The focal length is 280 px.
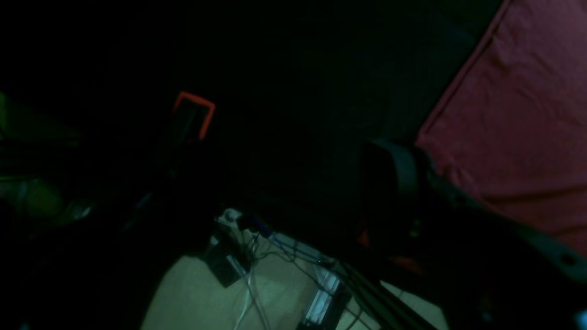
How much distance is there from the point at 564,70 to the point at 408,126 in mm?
194

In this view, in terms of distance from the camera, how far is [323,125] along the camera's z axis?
0.234 meters

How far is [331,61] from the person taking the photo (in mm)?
234

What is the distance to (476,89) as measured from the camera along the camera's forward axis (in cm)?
25.9

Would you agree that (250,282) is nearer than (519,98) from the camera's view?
No

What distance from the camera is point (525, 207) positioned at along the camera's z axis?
10.45 inches

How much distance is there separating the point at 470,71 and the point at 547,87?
0.314 feet

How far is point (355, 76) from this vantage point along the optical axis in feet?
0.780

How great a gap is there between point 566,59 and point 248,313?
39.09 inches

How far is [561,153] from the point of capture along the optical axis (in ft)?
0.903

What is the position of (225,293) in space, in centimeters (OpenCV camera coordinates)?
(-22.9, 43.3, 92.0)

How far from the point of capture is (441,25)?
0.254m

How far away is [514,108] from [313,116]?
203 mm

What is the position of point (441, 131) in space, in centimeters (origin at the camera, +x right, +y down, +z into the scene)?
(13.5, -3.0, 25.1)

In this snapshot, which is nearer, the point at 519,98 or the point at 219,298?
the point at 519,98

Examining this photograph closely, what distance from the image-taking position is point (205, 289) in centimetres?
91.2

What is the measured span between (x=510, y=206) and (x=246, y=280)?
2.763 ft

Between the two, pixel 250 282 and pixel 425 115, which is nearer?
pixel 425 115

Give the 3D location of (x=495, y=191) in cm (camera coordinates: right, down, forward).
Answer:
(19.2, 2.6, 25.9)

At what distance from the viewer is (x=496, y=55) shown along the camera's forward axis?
10.44 inches

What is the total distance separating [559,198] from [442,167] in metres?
0.140
